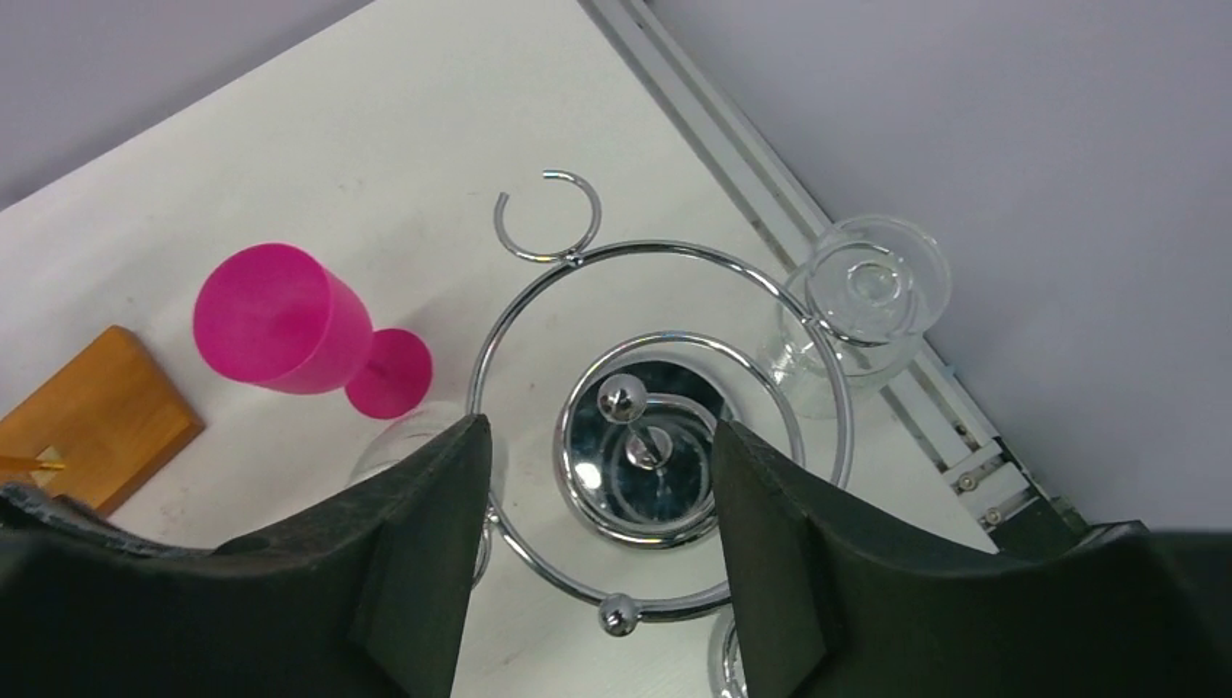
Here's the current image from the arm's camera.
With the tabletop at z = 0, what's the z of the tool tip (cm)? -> 33.3
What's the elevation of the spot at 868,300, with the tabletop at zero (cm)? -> 22.9
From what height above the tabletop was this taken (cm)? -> 48.1
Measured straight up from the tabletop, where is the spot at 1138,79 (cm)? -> 22.0
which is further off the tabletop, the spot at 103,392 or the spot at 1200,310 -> spot at 1200,310
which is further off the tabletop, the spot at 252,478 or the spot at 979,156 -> spot at 979,156
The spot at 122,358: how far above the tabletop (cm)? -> 1.9
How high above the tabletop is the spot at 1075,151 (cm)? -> 17.0
